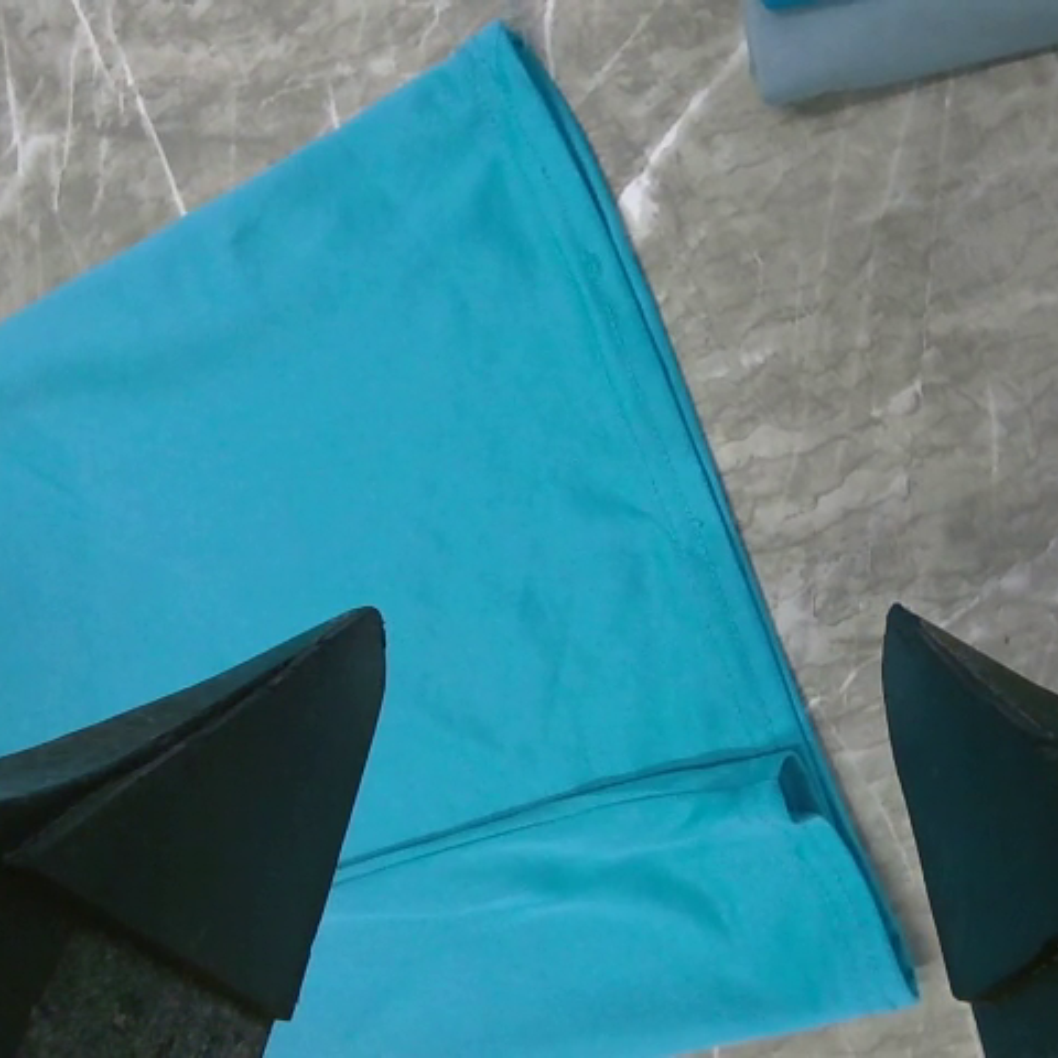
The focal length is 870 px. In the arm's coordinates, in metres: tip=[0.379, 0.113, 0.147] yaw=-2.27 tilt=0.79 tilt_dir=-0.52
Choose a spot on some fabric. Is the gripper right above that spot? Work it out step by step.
Fabric: at (810, 49)
Where the gripper would land: (720, 541)
Gap right in the image ≈ 0.026 m
Gap up in the image ≈ 0.140 m
Image right, in the arm's axes = (cos(yaw), sin(yaw)) = (cos(-2.27), sin(-2.27)) = (-0.644, -0.765)
Image up, in the arm's axes = (-sin(yaw), cos(yaw)) = (0.765, -0.644)
Move = gap right · image right + gap up · image up = 0.026 · (-0.644, -0.765) + 0.140 · (0.765, -0.644) = (0.090, -0.110) m
Target = tip + move = (0.379, 0.113) + (0.090, -0.110) = (0.469, 0.003) m
Distance to move = √(0.090² + (-0.110)²) = 0.142 m
Lined up (within 0.02 m)? 0.142 ≥ 0.02, so no
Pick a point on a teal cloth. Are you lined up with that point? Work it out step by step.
Teal cloth: at (384, 384)
Where the gripper would land: (720, 541)
Gap right in the image ≈ -0.114 m
Gap up in the image ≈ 0.050 m
Image right, in the arm's axes = (cos(yaw), sin(yaw)) = (cos(-2.27), sin(-2.27)) = (-0.644, -0.765)
Image up, in the arm's axes = (-sin(yaw), cos(yaw)) = (0.765, -0.644)
Move = gap right · image right + gap up · image up = -0.114 · (-0.644, -0.765) + 0.050 · (0.765, -0.644) = (0.112, 0.055) m
Target = tip + move = (0.379, 0.113) + (0.112, 0.055) = (0.491, 0.168) m
Distance to move = √(0.112² + 0.055²) = 0.125 m
Lined up (within 0.02 m)? 0.125 ≥ 0.02, so no
